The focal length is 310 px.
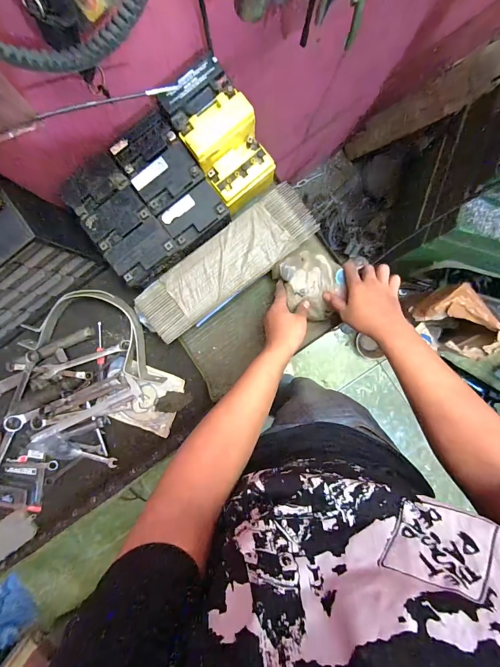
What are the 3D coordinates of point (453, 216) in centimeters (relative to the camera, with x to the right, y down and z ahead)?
(53.9, -30.9, 81.8)

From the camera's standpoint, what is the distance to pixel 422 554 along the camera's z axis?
0.241m

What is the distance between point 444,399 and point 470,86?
3.287 ft

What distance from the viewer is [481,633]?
0.601 ft

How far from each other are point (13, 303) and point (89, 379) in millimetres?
191

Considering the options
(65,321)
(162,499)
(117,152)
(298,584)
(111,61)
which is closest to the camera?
(298,584)

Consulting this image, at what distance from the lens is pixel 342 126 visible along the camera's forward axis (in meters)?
1.133

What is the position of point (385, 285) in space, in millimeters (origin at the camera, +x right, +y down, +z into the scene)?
(230, -82, 523)

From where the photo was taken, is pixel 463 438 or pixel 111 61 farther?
pixel 111 61

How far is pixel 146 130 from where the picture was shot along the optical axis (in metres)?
0.517

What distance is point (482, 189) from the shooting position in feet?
2.618

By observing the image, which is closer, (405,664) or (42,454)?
(405,664)

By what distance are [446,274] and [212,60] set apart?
1.083 meters

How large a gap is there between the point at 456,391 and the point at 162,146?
586mm

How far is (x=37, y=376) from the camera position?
24.35 inches

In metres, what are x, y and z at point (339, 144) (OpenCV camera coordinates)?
(0.354, -0.745, 1.219)

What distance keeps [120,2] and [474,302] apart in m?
1.000

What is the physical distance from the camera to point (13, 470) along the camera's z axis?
640 mm

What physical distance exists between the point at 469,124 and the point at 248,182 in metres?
0.770

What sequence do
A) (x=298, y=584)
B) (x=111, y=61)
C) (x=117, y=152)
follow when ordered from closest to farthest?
1. (x=298, y=584)
2. (x=111, y=61)
3. (x=117, y=152)

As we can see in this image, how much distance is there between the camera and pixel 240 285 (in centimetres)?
56.0

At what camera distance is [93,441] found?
647mm
